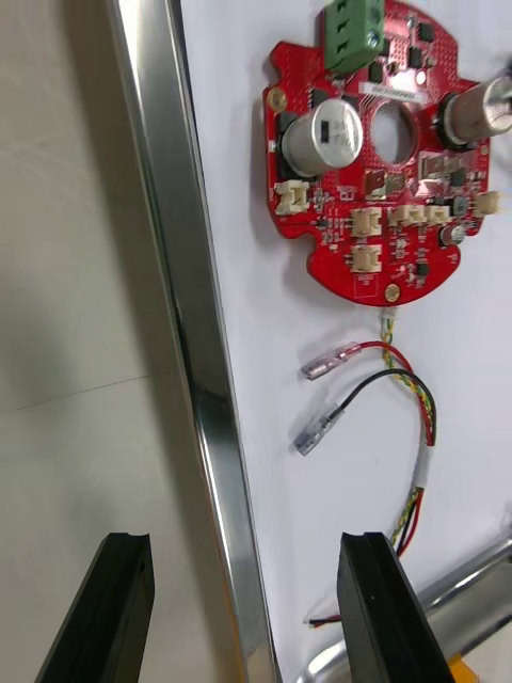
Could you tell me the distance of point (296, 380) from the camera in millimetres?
159

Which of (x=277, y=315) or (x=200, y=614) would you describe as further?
(x=200, y=614)

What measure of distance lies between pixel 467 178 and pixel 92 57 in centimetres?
13.0

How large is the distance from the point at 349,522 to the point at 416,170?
15.6 centimetres

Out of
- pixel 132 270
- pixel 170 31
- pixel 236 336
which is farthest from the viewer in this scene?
pixel 236 336

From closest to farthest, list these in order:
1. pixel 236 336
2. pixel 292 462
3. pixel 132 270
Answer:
pixel 132 270 < pixel 236 336 < pixel 292 462

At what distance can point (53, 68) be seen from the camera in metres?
0.099

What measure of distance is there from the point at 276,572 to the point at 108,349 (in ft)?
0.431

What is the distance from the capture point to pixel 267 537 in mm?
178

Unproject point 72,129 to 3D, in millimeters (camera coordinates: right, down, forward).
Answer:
(-44, -53, 104)

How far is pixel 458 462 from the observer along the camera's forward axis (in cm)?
22.6

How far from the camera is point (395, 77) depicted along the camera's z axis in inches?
5.26

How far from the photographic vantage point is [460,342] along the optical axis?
19.5 centimetres

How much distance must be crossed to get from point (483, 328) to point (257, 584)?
0.153 m

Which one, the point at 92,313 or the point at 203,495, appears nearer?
the point at 92,313

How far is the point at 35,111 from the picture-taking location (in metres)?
0.100

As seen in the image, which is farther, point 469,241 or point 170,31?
point 469,241

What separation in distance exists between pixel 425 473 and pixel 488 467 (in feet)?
0.185

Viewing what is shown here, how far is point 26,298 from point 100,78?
0.193ft

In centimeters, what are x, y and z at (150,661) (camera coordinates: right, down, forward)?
(-4.0, 13.4, 17.4)

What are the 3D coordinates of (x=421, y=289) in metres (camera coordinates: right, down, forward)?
(0.063, -0.018, 0.151)

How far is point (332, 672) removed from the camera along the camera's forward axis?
227mm

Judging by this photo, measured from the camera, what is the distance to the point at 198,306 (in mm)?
120
